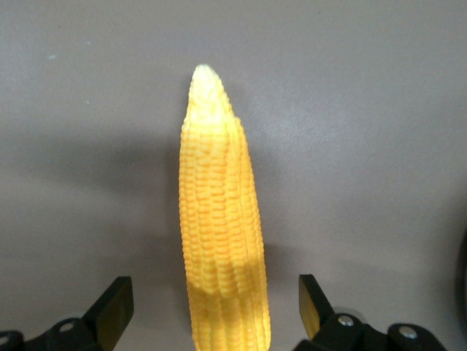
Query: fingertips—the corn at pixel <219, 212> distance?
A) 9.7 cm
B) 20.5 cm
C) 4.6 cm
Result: C)
